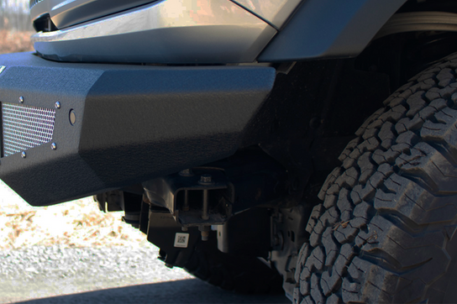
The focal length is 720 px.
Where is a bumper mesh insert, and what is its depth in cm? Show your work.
Position in the image: (25, 127)
Opposite edges: (2, 133), (55, 118)
Size in pixels = √((55 - 2)² + (133 - 118)²) = 55 px
Physical size ≈ 9.5 cm
Depth = focal length × physical size / size in pixels = 720 × 9.5 / 55 = 124.4 cm
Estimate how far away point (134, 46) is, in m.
1.175
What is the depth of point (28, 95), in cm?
123.3
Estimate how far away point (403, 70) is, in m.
1.378
